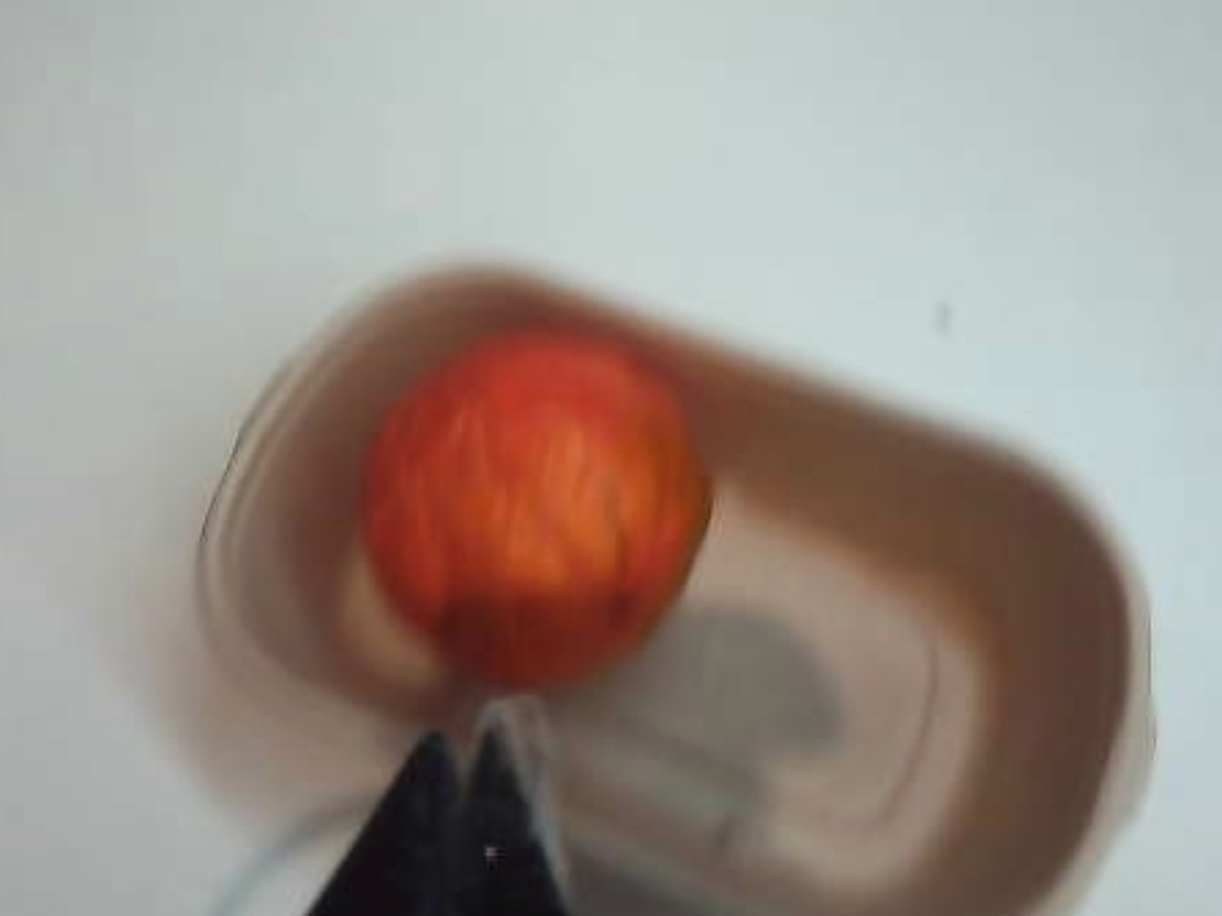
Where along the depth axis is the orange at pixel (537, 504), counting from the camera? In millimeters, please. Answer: 239 millimeters, roughly.
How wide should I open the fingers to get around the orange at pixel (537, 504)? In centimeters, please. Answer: My estimate is 7.1 centimeters.
